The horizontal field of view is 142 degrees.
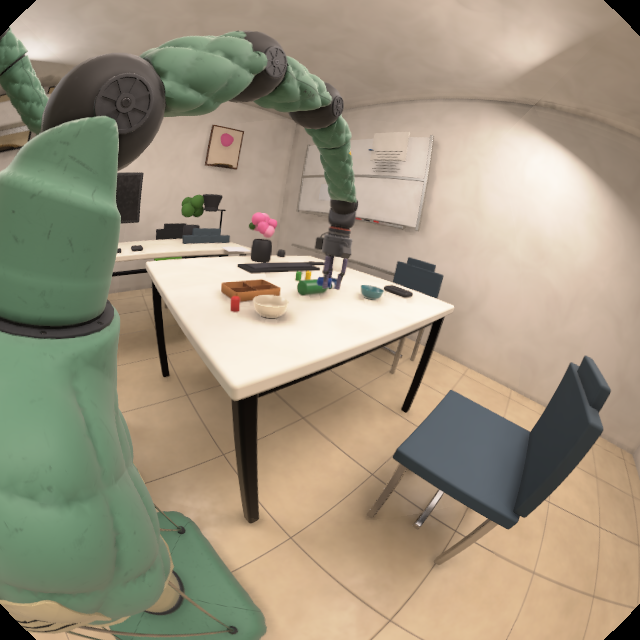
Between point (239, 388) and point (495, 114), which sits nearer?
point (239, 388)

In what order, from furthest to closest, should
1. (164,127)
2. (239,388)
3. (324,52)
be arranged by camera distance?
1. (164,127)
2. (324,52)
3. (239,388)

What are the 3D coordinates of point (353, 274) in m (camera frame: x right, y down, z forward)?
(0.206, -0.279, 1.556)

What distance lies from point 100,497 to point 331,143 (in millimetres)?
596

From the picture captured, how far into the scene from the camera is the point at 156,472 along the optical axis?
827 millimetres

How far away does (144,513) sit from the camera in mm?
130

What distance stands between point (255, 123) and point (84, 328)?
4058 mm

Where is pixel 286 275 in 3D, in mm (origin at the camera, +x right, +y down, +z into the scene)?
(-165, -220, 1252)

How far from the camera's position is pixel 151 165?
2.27m

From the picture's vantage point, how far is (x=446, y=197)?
2.09m

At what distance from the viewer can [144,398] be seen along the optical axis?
1215 millimetres

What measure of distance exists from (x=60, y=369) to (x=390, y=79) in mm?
3026

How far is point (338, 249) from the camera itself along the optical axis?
69.6 centimetres

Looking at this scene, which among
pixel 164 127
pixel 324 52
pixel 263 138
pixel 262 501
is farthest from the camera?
pixel 263 138

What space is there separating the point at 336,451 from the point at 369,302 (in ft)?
2.47

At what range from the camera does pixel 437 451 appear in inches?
25.44

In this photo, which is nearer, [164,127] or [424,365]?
[424,365]

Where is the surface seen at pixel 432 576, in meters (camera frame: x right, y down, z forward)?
(0.423, 0.965, 0.554)

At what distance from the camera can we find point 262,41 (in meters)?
0.16

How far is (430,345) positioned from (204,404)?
1.32 m

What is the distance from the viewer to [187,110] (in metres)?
0.16

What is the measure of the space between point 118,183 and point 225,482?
7.357ft

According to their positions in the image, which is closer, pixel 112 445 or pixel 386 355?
pixel 112 445
